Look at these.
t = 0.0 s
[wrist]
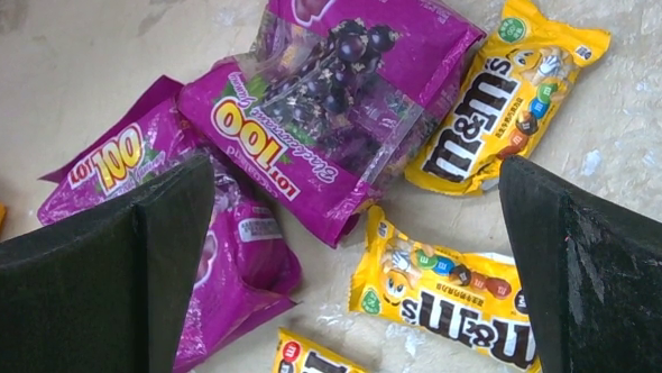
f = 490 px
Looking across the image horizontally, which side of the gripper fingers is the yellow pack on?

right

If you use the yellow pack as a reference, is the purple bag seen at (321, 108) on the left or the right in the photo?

left

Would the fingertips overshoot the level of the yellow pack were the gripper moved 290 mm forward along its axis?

Yes

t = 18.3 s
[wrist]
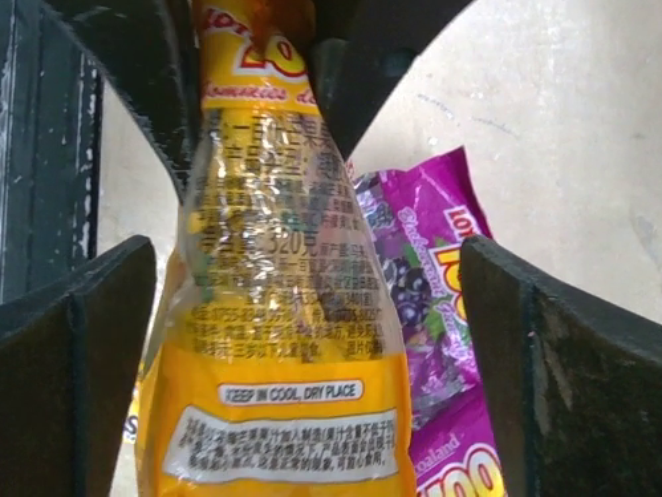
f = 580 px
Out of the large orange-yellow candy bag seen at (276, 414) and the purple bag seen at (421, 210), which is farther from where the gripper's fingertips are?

purple bag

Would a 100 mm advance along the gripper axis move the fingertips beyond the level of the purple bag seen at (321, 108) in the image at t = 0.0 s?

Yes

